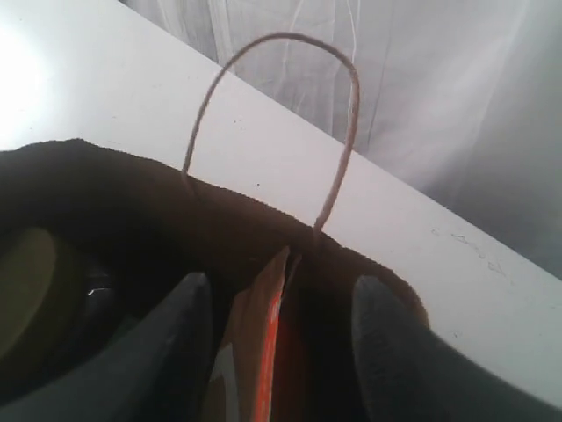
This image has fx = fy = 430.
[request] Please say if the bag at [239, 236] is on the left or right of the tool.
[reply] Left.
[request] Forward distance along the gripper's axis, fingertips to the bag at [239, 236] in mm?
[reply] 107 mm.
